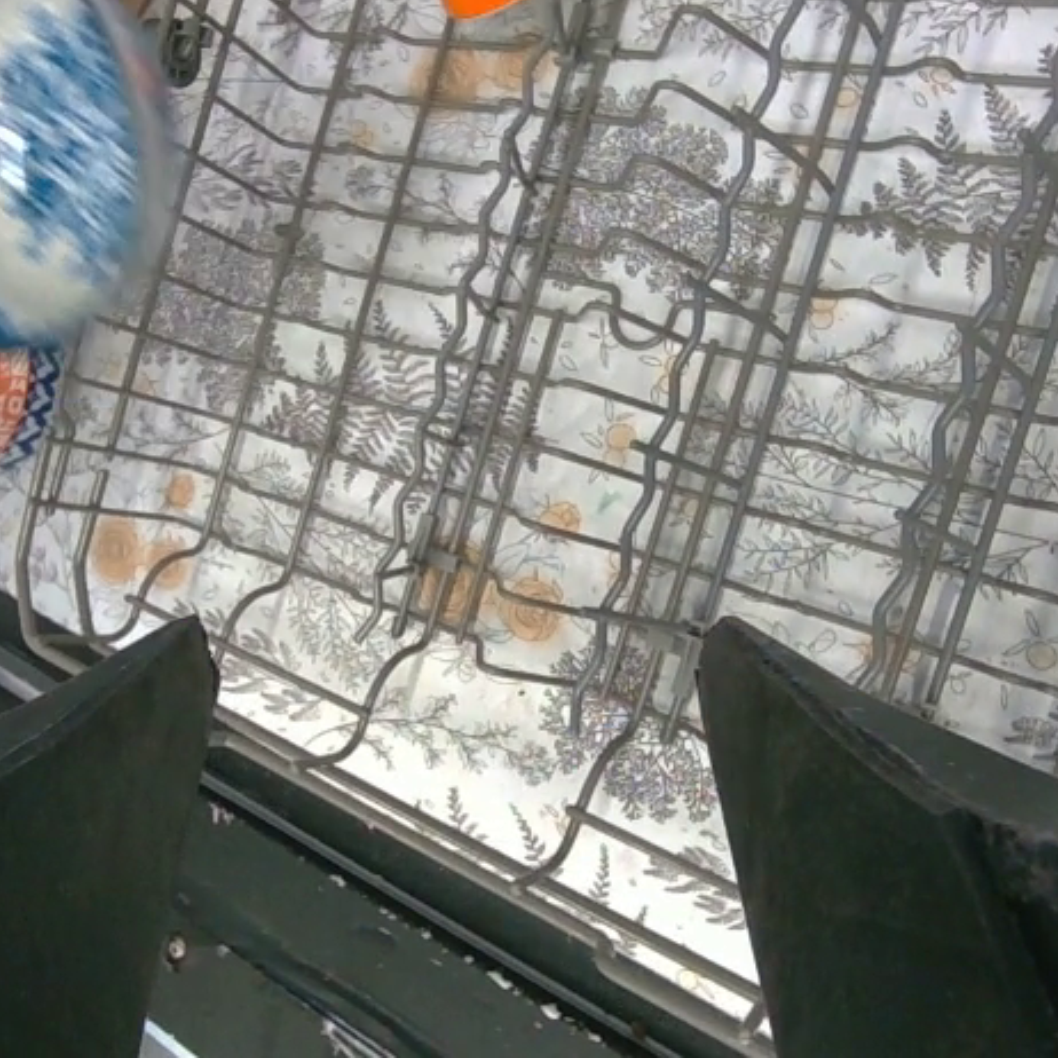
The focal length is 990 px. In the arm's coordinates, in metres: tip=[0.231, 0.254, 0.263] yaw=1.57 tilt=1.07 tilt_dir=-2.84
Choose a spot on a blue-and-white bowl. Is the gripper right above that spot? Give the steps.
Blue-and-white bowl: pixel (1, 108)
Going straight down, the gripper lands at: (799, 636)
Offset right in the picture ≈ -0.188 m
Offset up in the picture ≈ 0.164 m
Picture right, in the arm's axes = (cos(yaw), sin(yaw)) = (cos(1.57), sin(1.57)) = (0.001, 1.000)
Picture up, in the arm's axes = (-sin(yaw), cos(yaw)) = (-1.000, 0.001)
Move = offset right × picture right + offset up × picture up = -0.188 × (0.001, 1.000) + 0.164 × (-1.000, 0.001) = (-0.164, -0.188) m
Target = tip + move = (0.231, 0.254) + (-0.164, -0.188) = (0.067, 0.066) m
Length of the move = √((-0.164)² + (-0.188)²) = 0.249 m
Lined up (within 0.02 m)? 0.249 ≥ 0.02, so no
